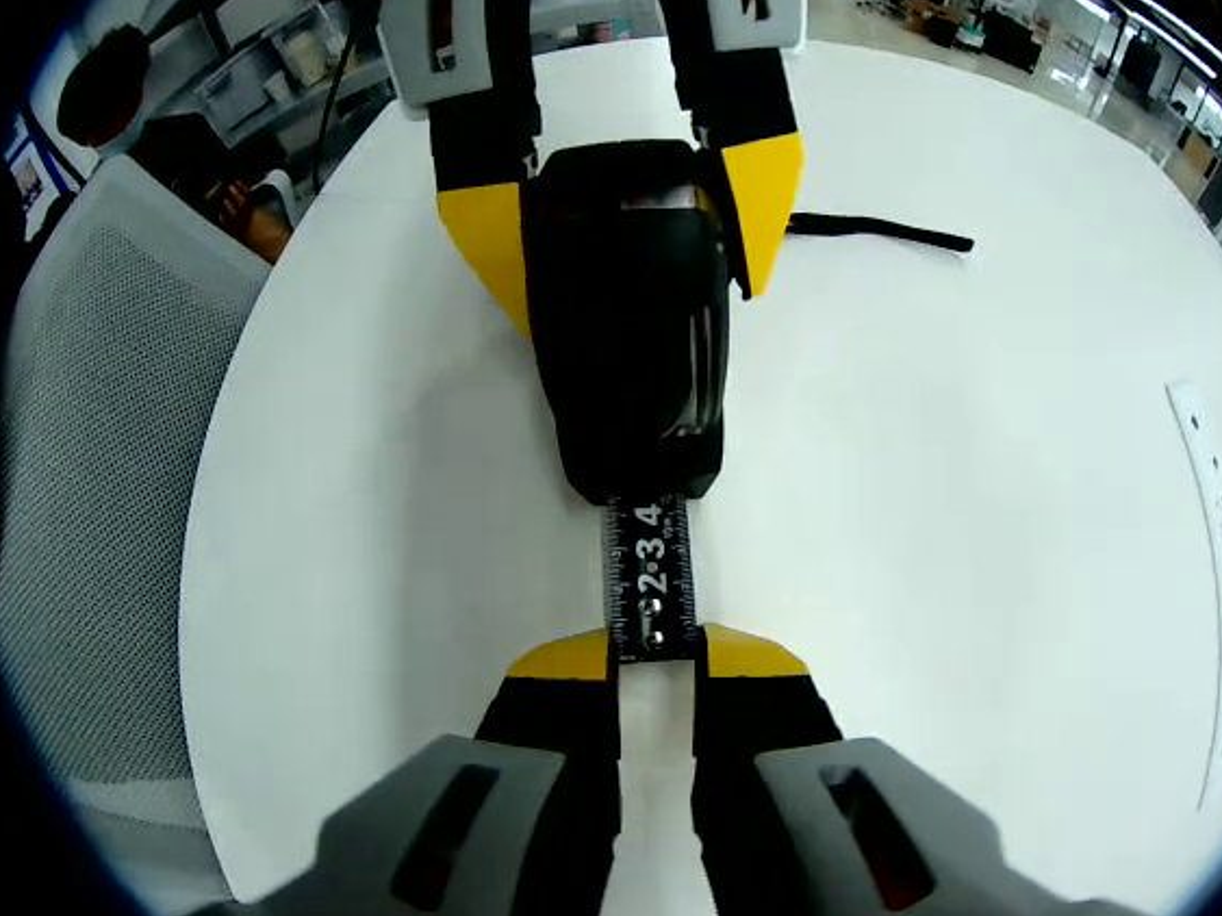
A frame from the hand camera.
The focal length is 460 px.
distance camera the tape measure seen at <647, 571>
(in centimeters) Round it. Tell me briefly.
Measured from the camera, the tape measure seen at <647, 571> is 12 centimeters away.
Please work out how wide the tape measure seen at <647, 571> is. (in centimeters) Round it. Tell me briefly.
The tape measure seen at <647, 571> is approximately 2 centimeters in width.
